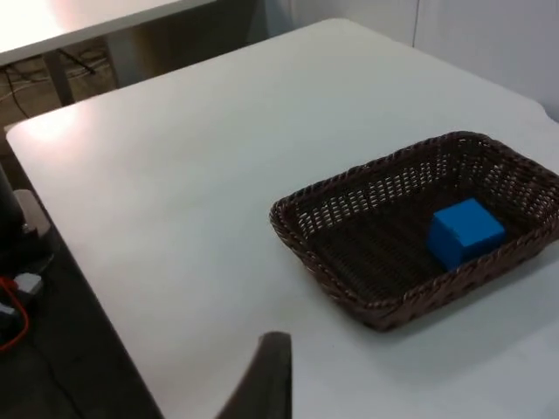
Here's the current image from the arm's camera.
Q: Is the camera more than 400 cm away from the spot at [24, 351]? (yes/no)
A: no
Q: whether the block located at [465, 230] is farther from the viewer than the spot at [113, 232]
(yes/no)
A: no
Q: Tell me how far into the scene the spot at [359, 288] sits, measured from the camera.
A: 54.7 cm
